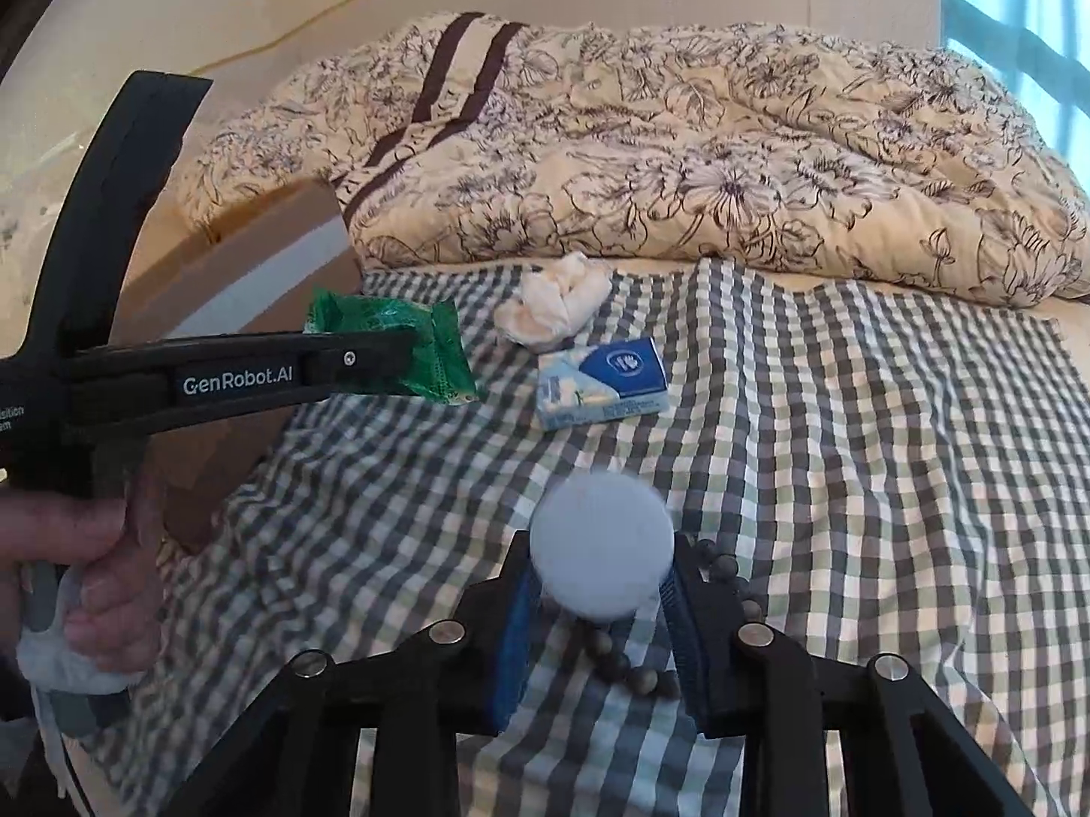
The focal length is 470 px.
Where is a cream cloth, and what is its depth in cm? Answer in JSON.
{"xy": [553, 298], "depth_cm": 29.4}
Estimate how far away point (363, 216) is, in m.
0.465
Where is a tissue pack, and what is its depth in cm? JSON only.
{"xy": [602, 381], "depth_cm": 24.9}
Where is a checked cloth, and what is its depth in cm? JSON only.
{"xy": [902, 448], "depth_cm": 21.2}
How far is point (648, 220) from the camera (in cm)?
36.2
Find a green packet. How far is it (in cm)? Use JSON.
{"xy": [429, 358], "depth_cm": 18.0}
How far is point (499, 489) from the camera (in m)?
0.231
